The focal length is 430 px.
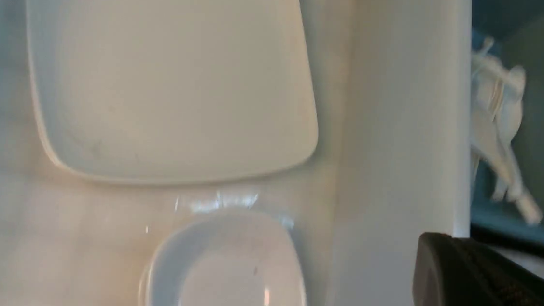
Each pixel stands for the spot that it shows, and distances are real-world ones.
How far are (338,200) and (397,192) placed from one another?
0.276 feet

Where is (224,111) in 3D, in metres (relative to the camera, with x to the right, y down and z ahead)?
(-0.044, -0.038, 0.403)

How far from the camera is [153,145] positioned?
14.64 inches

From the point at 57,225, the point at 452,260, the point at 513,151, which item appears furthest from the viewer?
the point at 513,151

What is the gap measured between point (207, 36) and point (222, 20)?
0.02 metres

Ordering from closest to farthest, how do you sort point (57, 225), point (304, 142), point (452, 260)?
point (452, 260) < point (57, 225) < point (304, 142)

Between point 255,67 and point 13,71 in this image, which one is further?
point 255,67

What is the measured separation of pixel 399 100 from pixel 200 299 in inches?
9.57

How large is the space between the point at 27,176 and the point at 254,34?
0.767 ft

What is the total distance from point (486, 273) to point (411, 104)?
0.30 metres

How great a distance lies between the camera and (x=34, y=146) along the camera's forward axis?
35.0cm

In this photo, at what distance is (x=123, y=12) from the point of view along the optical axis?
1.273ft

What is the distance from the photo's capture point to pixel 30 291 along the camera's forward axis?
1.067ft

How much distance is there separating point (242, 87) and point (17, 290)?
242 mm

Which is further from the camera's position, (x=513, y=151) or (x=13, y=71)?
(x=513, y=151)

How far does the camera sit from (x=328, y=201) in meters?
0.44

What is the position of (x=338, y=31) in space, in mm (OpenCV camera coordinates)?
(75, -138, 494)

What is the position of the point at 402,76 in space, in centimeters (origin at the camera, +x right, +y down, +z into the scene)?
(12.0, -7.1, 39.8)

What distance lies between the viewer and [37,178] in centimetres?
34.5

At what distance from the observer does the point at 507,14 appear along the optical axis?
564mm

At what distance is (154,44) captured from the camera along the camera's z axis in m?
0.39

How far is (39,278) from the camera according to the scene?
0.33m

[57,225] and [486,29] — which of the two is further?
[486,29]
